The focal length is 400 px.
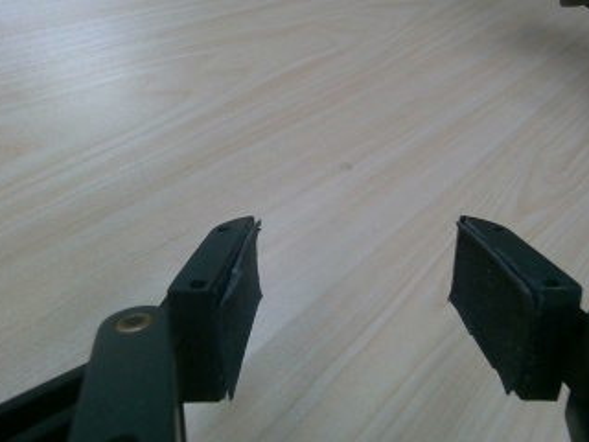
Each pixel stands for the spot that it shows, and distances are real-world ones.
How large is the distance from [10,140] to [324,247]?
14.6cm

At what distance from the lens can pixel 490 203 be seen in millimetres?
213

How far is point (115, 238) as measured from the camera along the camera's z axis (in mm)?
165

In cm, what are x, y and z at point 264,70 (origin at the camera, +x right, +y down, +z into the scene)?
(-1.8, -9.0, 24.2)

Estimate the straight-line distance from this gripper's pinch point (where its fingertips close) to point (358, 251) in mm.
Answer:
70

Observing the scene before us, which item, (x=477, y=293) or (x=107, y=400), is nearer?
(x=107, y=400)

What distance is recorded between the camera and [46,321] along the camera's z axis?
0.469 feet

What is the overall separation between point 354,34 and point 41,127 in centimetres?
20.7

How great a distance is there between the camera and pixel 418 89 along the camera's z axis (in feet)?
0.858

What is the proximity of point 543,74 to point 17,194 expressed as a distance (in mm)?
355

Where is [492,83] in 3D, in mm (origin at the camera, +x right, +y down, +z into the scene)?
(145, -101, 283)

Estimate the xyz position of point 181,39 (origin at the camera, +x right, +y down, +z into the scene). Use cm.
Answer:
(-6.8, -10.9, 24.4)

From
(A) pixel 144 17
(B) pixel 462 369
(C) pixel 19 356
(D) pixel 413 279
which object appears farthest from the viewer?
(A) pixel 144 17

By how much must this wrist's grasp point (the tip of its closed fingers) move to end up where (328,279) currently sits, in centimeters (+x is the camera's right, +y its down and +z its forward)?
(-0.2, 1.7, 5.8)

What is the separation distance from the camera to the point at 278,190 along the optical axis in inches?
7.58

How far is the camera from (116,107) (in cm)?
20.4

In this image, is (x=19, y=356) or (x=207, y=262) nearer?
(x=207, y=262)

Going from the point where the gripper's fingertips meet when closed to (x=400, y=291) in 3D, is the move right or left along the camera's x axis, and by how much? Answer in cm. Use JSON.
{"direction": "right", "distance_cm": 3.0}

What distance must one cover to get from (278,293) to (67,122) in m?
0.129

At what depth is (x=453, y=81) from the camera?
0.274 meters

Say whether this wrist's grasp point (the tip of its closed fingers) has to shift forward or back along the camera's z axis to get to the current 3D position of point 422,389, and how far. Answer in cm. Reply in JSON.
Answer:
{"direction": "forward", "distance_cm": 3.8}

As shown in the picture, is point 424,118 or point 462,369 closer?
point 462,369

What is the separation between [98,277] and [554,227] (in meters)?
0.226

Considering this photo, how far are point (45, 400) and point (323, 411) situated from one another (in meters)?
0.100

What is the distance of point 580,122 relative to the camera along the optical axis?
0.276m

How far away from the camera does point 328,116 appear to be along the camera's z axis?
22.9 cm

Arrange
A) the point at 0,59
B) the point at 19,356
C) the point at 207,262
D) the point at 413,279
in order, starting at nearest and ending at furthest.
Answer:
the point at 207,262 → the point at 19,356 → the point at 413,279 → the point at 0,59
